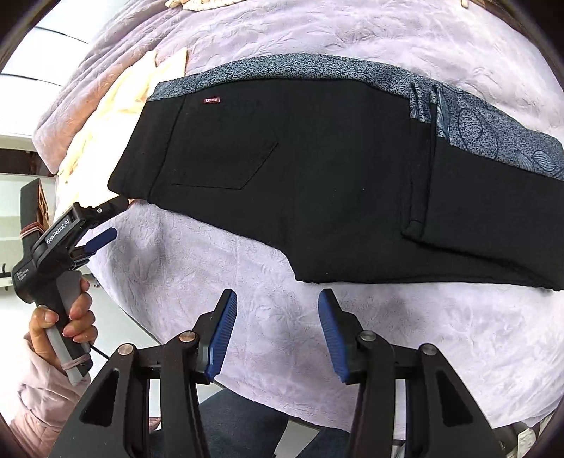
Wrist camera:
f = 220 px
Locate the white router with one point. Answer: I don't see the white router anywhere in the frame.
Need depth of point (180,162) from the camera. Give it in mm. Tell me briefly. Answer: The camera's distance to point (180,162) comes out to 218 mm.
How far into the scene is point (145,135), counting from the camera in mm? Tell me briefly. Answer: Point (145,135) has a depth from the camera of 242 mm.
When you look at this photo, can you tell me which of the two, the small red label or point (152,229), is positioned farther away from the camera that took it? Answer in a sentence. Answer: Between point (152,229) and the small red label, the one that lies farther from the camera is point (152,229).
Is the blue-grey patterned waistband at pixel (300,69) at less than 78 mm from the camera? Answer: Nope.
